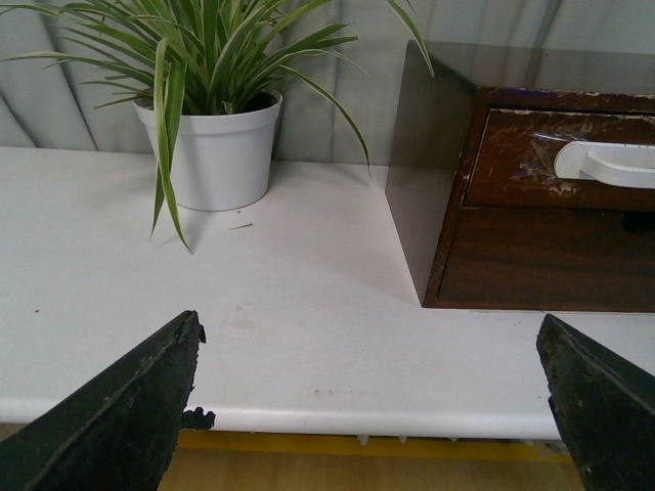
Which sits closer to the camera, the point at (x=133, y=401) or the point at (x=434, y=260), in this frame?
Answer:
the point at (x=133, y=401)
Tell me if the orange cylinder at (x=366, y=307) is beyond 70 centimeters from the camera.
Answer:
can't see any orange cylinder
